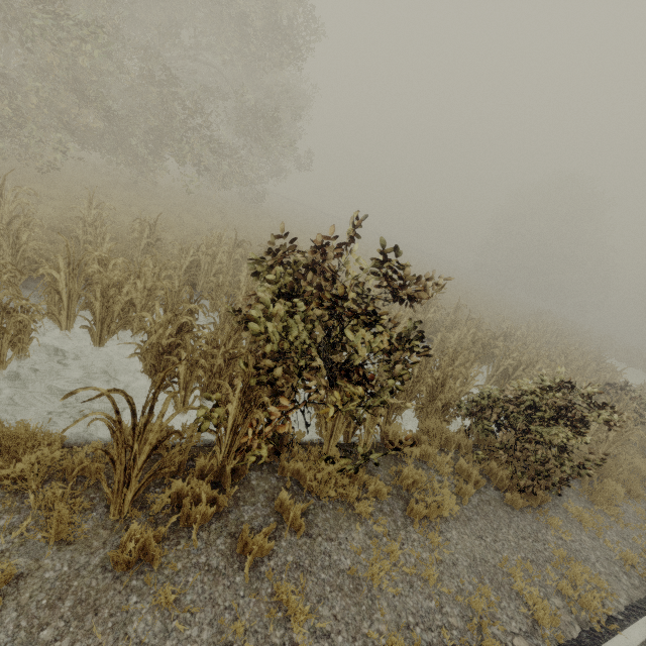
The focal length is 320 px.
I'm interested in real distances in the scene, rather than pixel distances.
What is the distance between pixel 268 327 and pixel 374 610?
3445 mm

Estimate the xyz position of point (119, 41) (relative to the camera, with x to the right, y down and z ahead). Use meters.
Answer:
(-8.54, -11.80, 13.55)

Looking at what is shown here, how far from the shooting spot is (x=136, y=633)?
2.81 metres

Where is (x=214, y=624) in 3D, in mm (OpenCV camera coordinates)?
(-1026, 2848, 3053)

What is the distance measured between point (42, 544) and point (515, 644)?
17.7ft

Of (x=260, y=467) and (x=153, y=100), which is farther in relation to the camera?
(x=153, y=100)

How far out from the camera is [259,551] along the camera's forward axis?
144 inches

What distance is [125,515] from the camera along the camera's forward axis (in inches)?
141

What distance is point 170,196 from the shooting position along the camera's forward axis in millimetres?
19453

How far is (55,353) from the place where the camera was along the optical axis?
5805 mm

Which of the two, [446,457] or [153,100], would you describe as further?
[153,100]

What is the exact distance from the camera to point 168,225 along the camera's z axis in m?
13.4

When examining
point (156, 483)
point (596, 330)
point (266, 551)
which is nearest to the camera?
point (266, 551)

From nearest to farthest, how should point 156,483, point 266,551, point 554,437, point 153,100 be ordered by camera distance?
point 266,551 < point 156,483 < point 554,437 < point 153,100

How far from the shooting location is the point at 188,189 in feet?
53.3

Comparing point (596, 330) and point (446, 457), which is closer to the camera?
point (446, 457)

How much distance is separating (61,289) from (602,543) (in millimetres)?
11132

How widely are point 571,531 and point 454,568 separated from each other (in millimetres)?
3415

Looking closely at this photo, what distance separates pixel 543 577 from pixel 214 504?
5126mm
